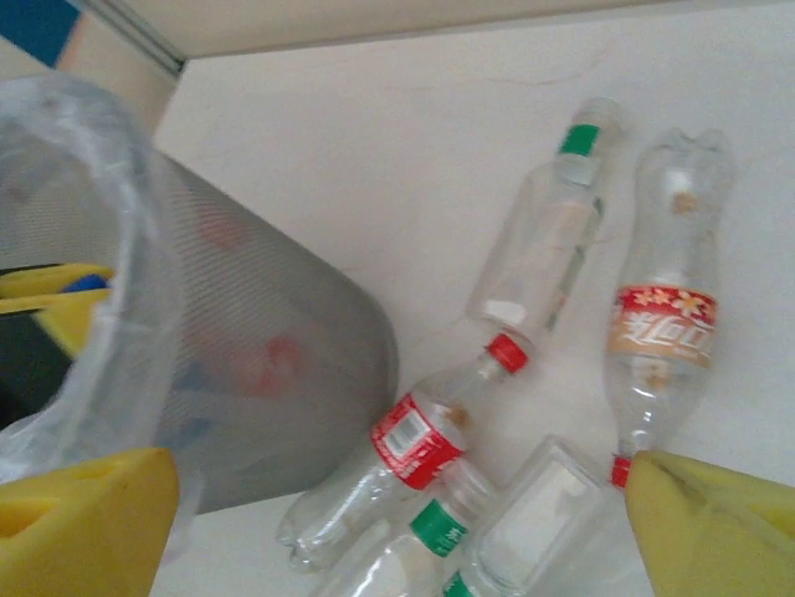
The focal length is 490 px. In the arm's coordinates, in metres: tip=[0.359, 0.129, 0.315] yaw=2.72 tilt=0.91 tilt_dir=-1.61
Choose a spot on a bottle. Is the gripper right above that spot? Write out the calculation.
Bottle: at (420, 435)
Spot straight below the gripper: (575, 479)
Offset right in the picture ≈ -0.101 m
Offset up in the picture ≈ 0.030 m
Picture right, in the arm's axes = (cos(yaw), sin(yaw)) = (cos(2.72), sin(2.72)) = (-0.912, 0.409)
Picture up, in the arm's axes = (-sin(yaw), cos(yaw)) = (-0.409, -0.912)
Move = offset right * picture right + offset up * picture up = -0.101 * (-0.912, 0.409) + 0.030 * (-0.409, -0.912) = (0.080, -0.069) m
Target = tip + move = (0.359, 0.129) + (0.080, -0.069) = (0.439, 0.060) m
Distance to move = sqrt(0.080^2 + (-0.069)^2) = 0.106 m
Lined up (within 0.02 m)? 0.106 >= 0.02, so no
